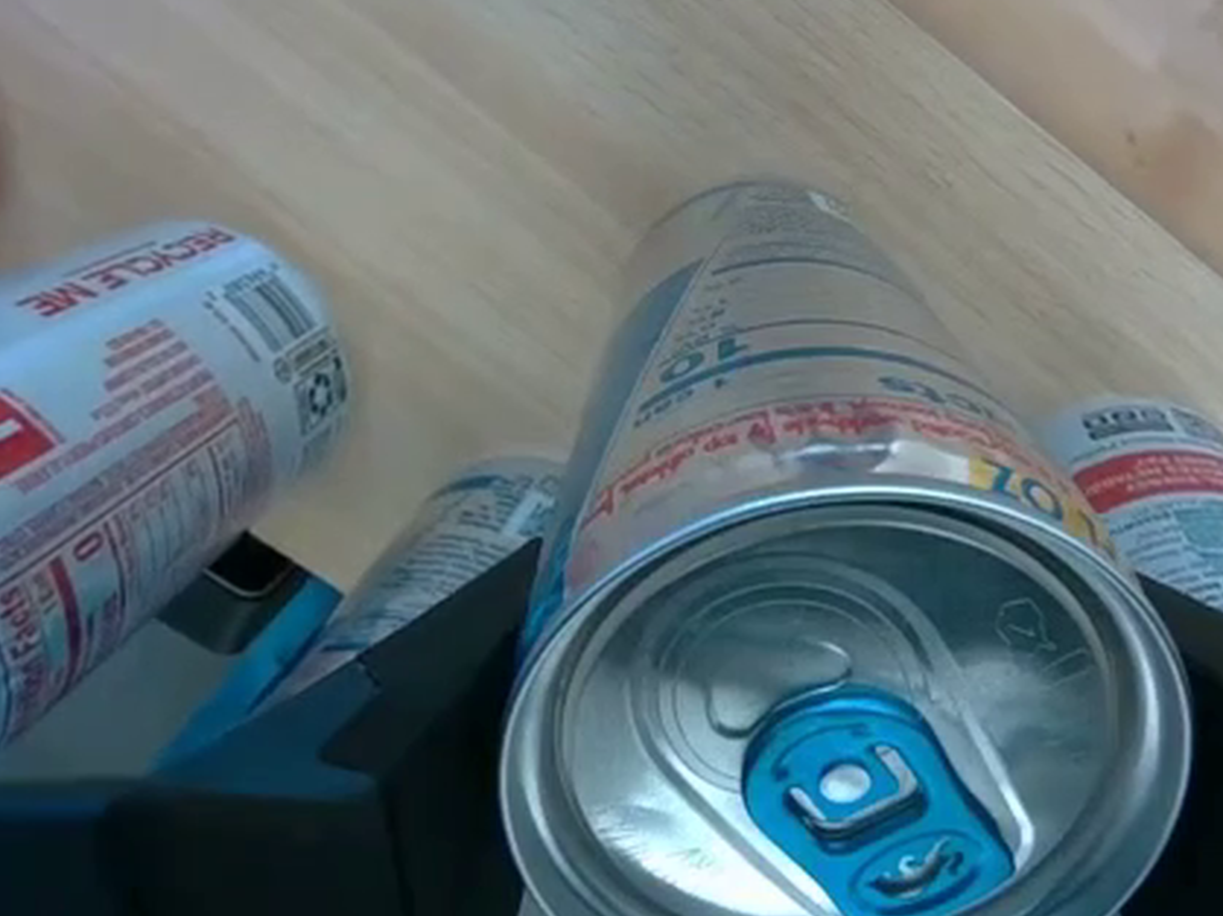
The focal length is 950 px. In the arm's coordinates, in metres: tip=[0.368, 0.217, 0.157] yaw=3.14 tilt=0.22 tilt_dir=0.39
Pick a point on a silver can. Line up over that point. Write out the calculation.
Silver can: pixel (847, 742)
Going straight down, the gripper lands at: (814, 593)
Offset right in the picture: about 0.006 m
Offset up in the picture: about 0.013 m, ignoring height (the point only appears below the landing spot because of the viewpoint)
Picture right, in the arm's axes = (cos(yaw), sin(yaw)) = (cos(3.14), sin(3.14)) = (-1.000, 0.002)
Picture up, in the arm's axes = (-sin(yaw), cos(yaw)) = (-0.002, -1.000)
Move = offset right * picture right + offset up * picture up = 0.006 * (-1.000, 0.002) + 0.013 * (-0.002, -1.000) = (-0.006, -0.013) m
Goal = tip + move = (0.368, 0.217) + (-0.006, -0.013) = (0.362, 0.204) m
Length of the move = sqrt((-0.006)^2 + (-0.013)^2) = 0.014 m
Lined up already (within 0.02 m)? 0.014 < 0.02, so yes
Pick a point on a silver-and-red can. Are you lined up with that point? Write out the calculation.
Silver-and-red can: pixel (65, 421)
Going straight down, the gripper lands at: (814, 593)
Offset right in the picture: about -0.117 m
Offset up in the picture: about 0.004 m
Picture right, in the arm's axes = (cos(yaw), sin(yaw)) = (cos(3.14), sin(3.14)) = (-1.000, 0.002)
Picture up, in the arm's axes = (-sin(yaw), cos(yaw)) = (-0.002, -1.000)
Move = offset right * picture right + offset up * picture up = -0.117 * (-1.000, 0.002) + 0.004 * (-0.002, -1.000) = (0.117, -0.004) m
Goal = tip + move = (0.368, 0.217) + (0.117, -0.004) = (0.485, 0.213) m
Length of the move = sqrt(0.117^2 + (-0.004)^2) = 0.117 m
Lined up (within 0.02 m)? 0.117 >= 0.02, so no
